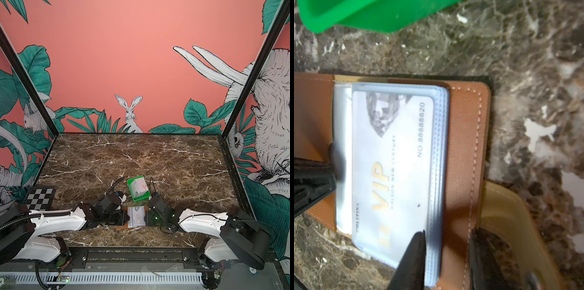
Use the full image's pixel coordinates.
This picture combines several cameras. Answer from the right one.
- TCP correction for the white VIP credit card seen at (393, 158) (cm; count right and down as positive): -2.6, -2.6
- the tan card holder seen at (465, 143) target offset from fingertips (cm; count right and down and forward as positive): 1.0, -4.0, 1.7
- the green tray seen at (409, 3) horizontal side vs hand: left
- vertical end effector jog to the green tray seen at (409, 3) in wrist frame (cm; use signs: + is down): -9.3
